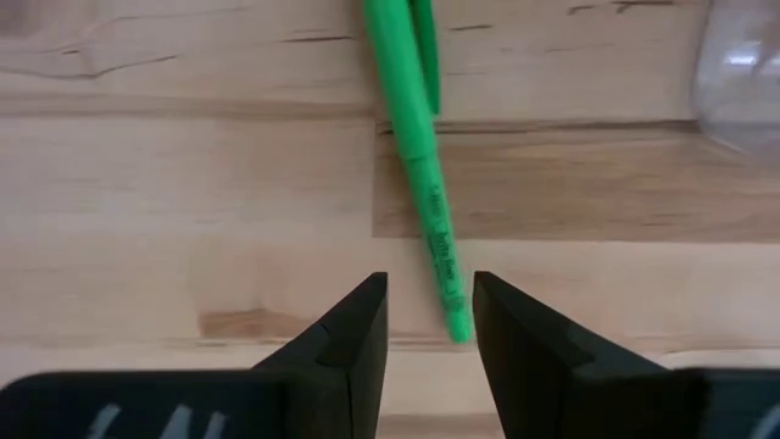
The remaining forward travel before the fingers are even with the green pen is 0.013 m.
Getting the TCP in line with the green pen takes 0.009 m to the left and 0.066 m up.
